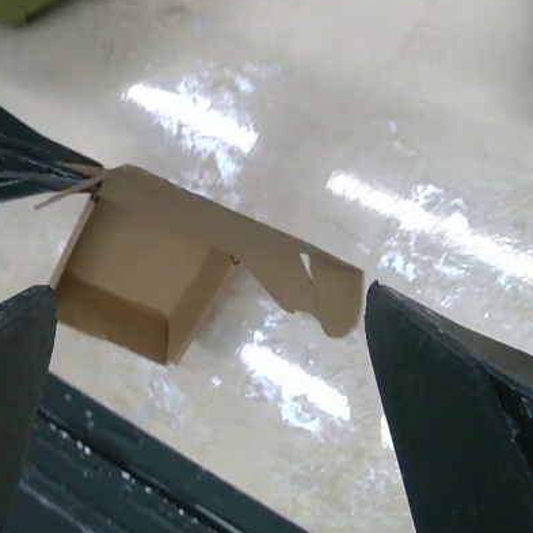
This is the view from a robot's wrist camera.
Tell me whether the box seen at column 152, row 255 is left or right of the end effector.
Left

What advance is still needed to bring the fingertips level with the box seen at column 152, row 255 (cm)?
18.8 centimeters

